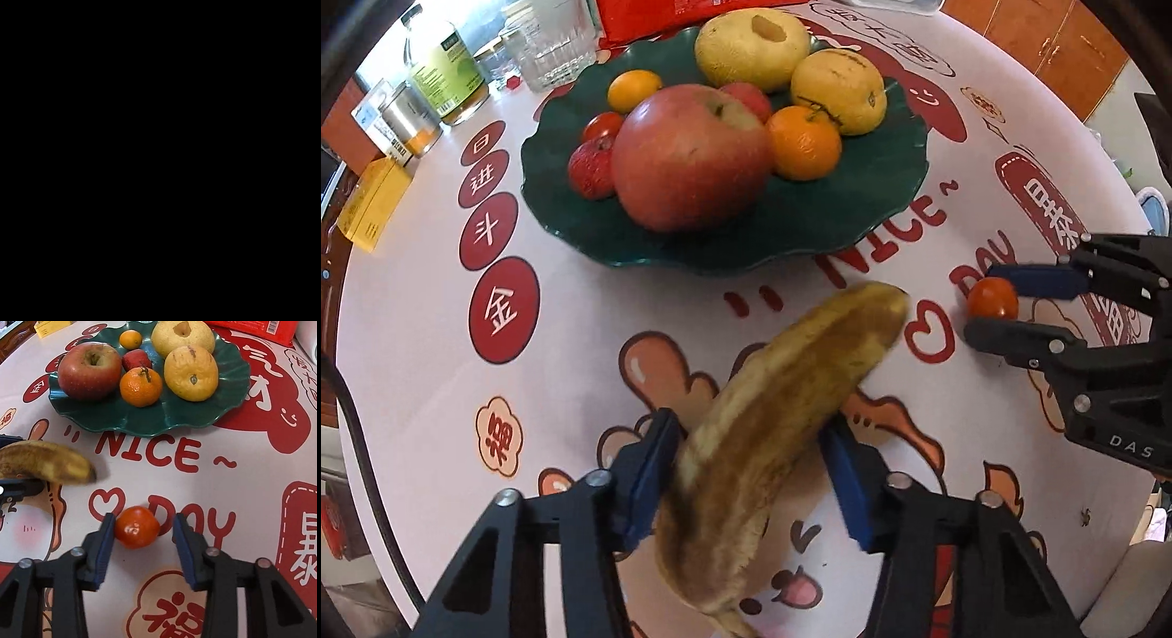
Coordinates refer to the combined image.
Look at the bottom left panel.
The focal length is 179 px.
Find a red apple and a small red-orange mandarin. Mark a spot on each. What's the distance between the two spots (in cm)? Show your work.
Red apple: pixel (89, 370), depth ≈ 13.4 cm
Small red-orange mandarin: pixel (137, 527), depth ≈ 10.7 cm
Gap in the image plane ≈ 13.0 cm
Depth gap = 13.4 - 10.7 = 2.7 cm
Distance = sqrt(gap in the image plane^2 + depth gap^2) = sqrt(13.0^2 + 2.7^2) = 13.3 cm
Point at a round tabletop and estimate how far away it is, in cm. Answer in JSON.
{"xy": [246, 474], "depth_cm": 13.5}
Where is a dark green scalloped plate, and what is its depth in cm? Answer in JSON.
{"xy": [173, 419], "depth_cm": 14.4}
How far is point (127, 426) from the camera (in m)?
0.139
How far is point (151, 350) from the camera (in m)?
0.207
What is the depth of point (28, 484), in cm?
12.8
